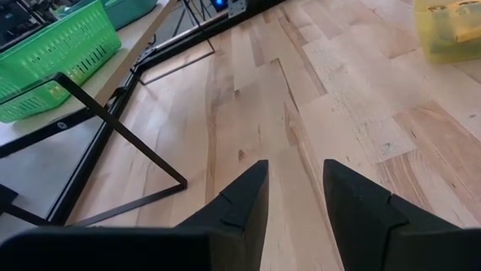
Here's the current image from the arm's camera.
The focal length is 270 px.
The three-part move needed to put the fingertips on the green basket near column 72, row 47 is 0.220 m to the left, 0.032 m up and 0.195 m forward.
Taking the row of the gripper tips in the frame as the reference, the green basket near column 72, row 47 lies above it.
